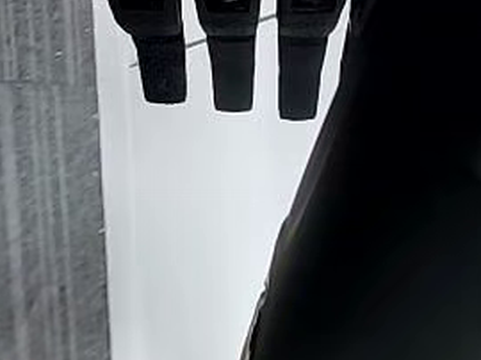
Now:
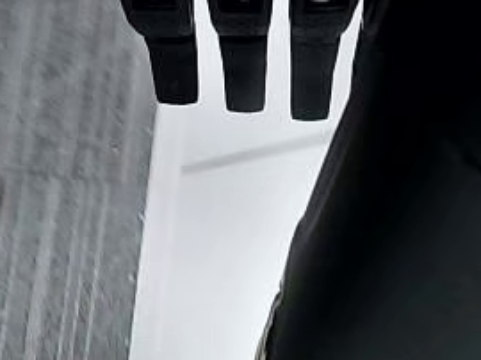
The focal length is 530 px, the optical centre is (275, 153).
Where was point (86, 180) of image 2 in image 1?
[34, 85]
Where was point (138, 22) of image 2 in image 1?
on the gripper
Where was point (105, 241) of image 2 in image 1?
[66, 141]
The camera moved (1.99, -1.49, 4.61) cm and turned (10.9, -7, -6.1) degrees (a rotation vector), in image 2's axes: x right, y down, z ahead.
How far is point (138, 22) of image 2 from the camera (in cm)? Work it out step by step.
In image 1: it moves with the camera, so can't triangulate
Depth: about 11.7 cm
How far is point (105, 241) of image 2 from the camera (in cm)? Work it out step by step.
In image 1: (66, 141)
Lens distortion: small
Without the rotation = (66, 141) rotated by (-10.9, 7, 6.1) degrees = (133, 223)
Parallax in x = 133 - 105 = 28 px
Pixels from centre = 133 - 275 = -142 px
Depth = (focal length * move right - pixels from centre * move ahead) / parallax = (530 * 1.99 - (-142) * 4.61) / 28 = (1054.7 - (-654.62)) / 28 = 1709.32 / 28 = 61.0 cm
